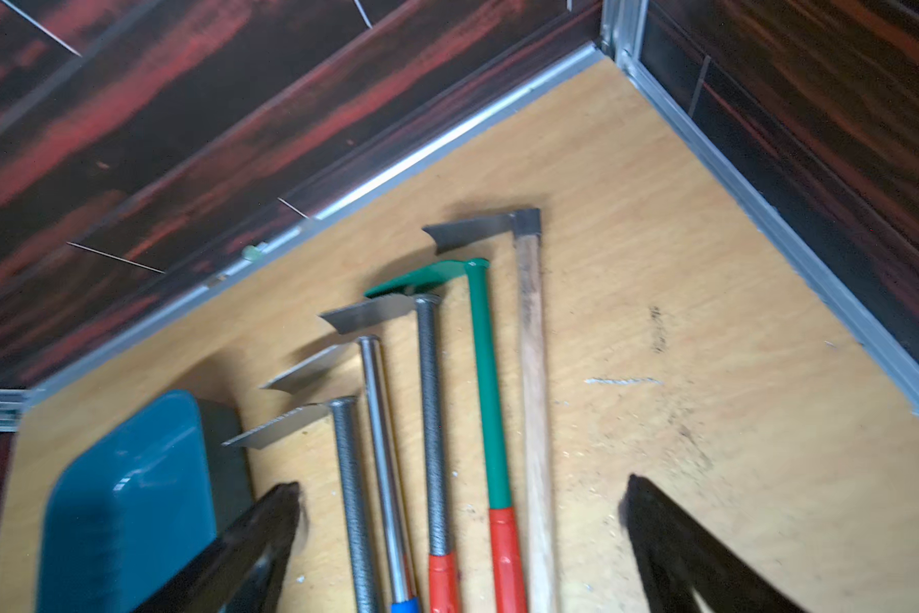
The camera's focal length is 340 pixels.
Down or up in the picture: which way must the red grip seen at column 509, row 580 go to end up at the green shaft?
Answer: Up
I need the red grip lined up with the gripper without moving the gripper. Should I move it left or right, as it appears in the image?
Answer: Left
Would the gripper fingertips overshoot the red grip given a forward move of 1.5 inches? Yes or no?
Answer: No
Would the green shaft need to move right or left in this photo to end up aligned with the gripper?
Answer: Left
